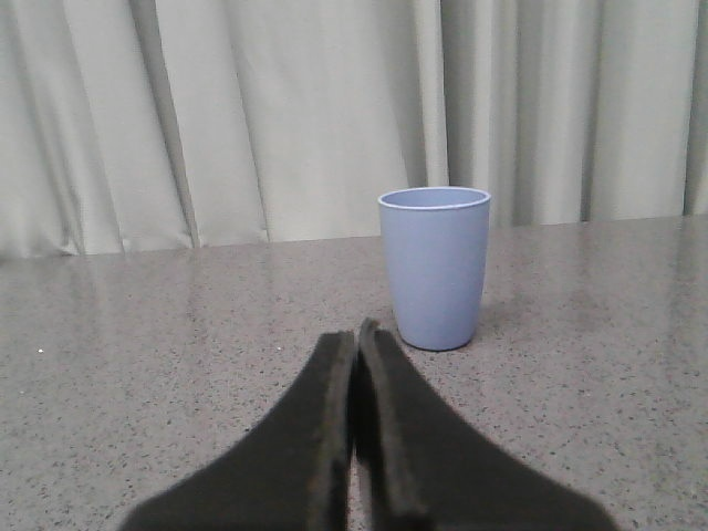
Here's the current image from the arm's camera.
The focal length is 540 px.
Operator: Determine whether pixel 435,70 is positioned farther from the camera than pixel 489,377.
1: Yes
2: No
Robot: 1
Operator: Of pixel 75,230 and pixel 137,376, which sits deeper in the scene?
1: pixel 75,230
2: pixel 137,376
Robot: 1
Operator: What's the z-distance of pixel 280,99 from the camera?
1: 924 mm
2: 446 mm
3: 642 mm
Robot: 3
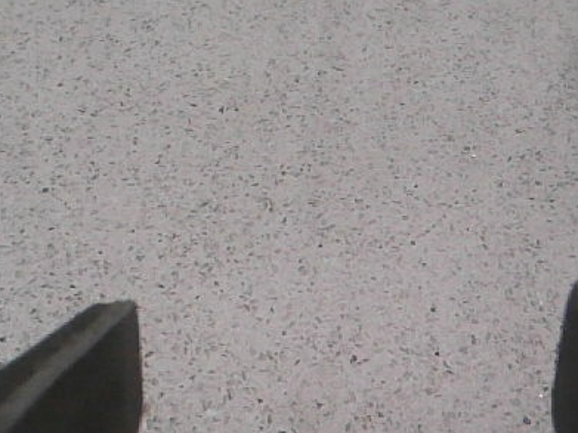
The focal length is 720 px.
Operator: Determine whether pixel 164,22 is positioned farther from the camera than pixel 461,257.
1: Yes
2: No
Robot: 1
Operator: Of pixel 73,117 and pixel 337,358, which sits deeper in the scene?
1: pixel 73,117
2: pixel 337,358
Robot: 1
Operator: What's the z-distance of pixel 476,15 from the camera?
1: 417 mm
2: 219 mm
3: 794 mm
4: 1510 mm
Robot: 1
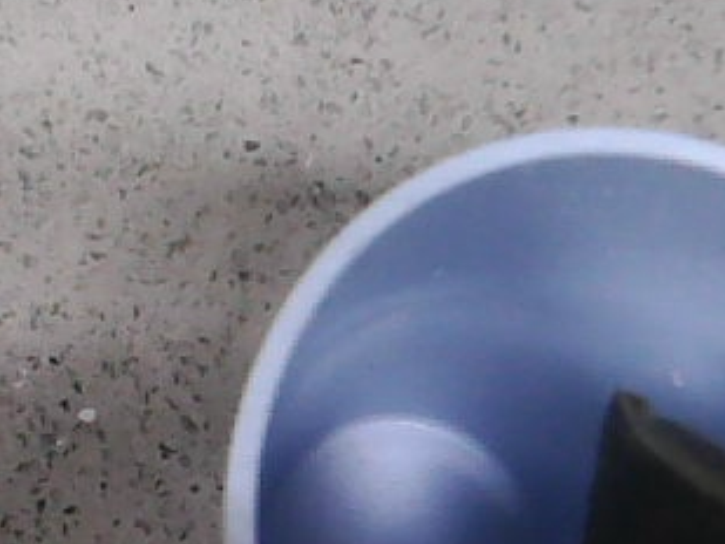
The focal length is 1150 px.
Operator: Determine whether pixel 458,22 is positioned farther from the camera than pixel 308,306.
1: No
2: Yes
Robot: 2
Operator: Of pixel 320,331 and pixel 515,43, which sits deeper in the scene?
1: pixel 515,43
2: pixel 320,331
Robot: 1
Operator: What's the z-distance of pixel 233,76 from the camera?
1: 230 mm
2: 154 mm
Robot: 1
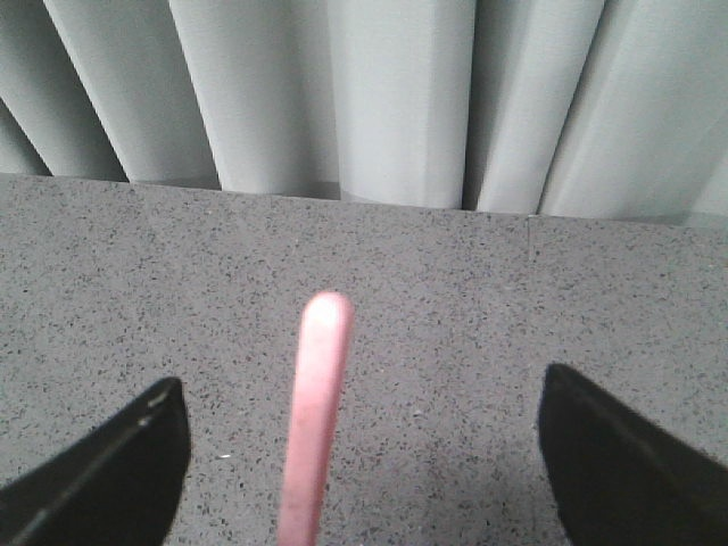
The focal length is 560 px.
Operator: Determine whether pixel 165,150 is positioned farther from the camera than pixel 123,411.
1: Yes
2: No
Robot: 1
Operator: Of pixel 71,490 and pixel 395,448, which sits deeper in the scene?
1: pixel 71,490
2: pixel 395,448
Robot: 2
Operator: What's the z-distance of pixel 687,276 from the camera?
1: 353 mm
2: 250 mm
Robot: 1
